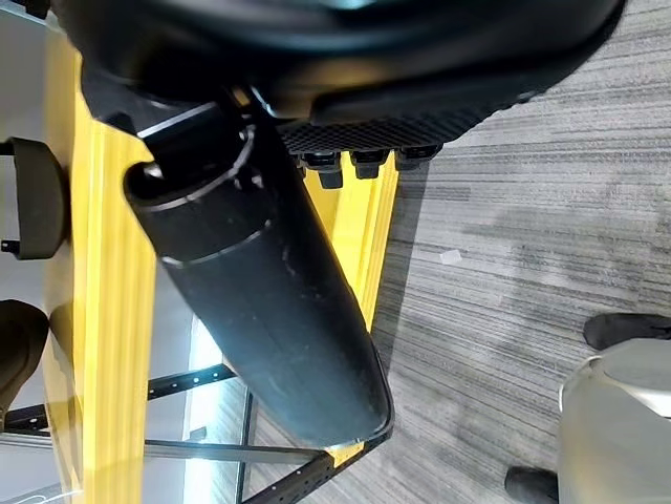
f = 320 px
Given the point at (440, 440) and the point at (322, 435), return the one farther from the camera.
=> The point at (440, 440), I'd say.
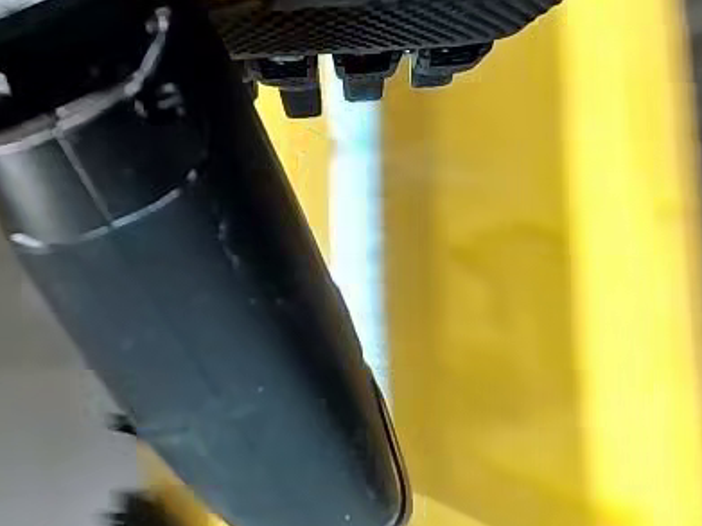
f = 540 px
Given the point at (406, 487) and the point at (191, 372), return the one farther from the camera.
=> The point at (406, 487), I'd say.
